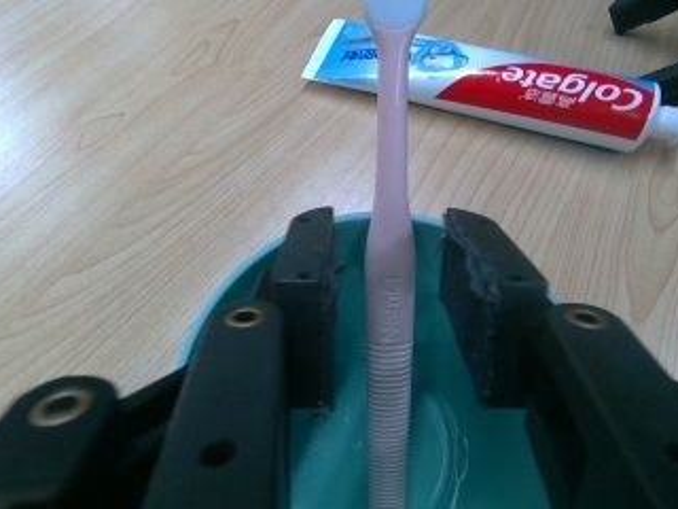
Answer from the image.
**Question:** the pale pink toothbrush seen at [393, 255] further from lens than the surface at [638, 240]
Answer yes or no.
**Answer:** No.

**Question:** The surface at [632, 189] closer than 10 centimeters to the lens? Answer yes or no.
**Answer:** No.

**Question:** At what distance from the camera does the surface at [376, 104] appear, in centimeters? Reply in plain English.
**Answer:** Relative to the camera, the surface at [376, 104] sits at a depth of 26.8 centimeters.

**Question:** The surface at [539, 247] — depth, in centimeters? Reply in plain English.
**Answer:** In this image, the depth of the surface at [539, 247] is roughly 22.5 centimeters.

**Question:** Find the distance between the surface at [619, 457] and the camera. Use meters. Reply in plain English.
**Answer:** Seen from the camera, the surface at [619, 457] lies at a depth of 0.049 meters.

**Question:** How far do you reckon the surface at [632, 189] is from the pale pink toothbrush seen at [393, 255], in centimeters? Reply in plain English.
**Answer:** distance from the surface at [632, 189] to the pale pink toothbrush seen at [393, 255] is roughly 21.5 centimeters

